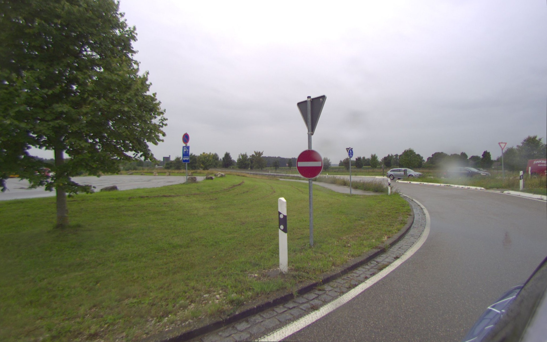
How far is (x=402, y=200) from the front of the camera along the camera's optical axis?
14269mm

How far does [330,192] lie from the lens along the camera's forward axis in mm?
20680

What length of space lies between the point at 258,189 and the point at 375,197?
22.9ft

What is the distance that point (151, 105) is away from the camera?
265 inches

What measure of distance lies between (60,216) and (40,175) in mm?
1812

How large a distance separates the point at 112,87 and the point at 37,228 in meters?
3.77

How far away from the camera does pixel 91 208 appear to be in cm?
825

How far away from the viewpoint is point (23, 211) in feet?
24.8

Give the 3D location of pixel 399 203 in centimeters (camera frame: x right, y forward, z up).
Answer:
(602, 1312, -160)

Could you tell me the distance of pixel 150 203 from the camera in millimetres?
9635

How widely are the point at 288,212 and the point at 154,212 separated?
446cm

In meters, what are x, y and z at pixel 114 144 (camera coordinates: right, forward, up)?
(-3.62, 6.60, 0.52)

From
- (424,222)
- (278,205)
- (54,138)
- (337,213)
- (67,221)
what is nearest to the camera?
(54,138)

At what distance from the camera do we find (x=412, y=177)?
110ft

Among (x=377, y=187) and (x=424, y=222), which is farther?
(x=377, y=187)

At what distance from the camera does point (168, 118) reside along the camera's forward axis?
696 cm

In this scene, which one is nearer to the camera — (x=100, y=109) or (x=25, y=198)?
(x=100, y=109)

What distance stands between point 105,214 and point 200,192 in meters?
5.22

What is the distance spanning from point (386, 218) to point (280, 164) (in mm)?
5096

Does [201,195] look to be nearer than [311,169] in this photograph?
No

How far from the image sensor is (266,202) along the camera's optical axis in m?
12.1

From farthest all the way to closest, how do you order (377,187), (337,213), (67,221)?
(377,187) → (337,213) → (67,221)

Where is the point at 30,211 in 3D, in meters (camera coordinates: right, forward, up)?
(-6.36, 7.52, -1.13)
